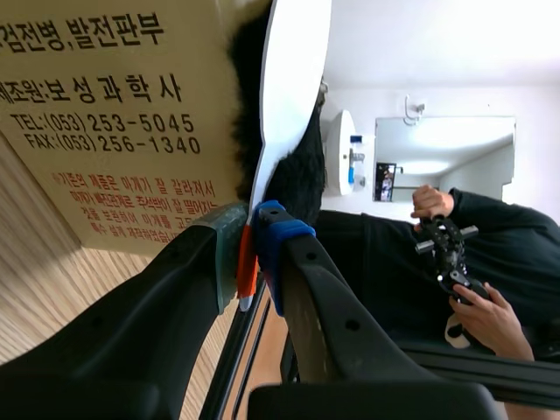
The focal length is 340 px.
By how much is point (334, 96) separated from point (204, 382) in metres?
2.37

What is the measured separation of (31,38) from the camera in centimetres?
10.4

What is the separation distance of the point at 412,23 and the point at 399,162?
3.657 ft

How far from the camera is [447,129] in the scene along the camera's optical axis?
2339 mm

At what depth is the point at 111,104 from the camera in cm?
11.3

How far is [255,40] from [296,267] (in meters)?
0.06

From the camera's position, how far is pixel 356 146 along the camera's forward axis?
2361 mm

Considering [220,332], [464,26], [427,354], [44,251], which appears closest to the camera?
[44,251]

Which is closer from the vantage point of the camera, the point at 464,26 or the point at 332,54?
the point at 464,26

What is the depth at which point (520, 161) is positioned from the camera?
2.07m

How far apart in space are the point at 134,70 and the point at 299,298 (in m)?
0.08

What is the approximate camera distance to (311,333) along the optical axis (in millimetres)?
72

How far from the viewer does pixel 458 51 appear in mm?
1797

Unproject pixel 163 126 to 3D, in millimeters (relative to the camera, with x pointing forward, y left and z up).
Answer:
(114, 41, 27)

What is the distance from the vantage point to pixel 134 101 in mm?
110

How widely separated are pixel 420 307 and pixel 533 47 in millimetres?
1643

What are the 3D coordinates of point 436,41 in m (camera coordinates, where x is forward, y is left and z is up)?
(1.728, -0.769, 0.851)

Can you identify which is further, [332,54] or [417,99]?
[417,99]

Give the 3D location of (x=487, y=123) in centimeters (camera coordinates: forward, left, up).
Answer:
(221.1, -132.0, 55.1)

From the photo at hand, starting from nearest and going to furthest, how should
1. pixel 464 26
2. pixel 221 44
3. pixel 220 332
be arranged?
pixel 221 44
pixel 220 332
pixel 464 26

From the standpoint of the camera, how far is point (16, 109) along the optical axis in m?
0.13

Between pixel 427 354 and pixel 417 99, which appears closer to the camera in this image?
pixel 427 354
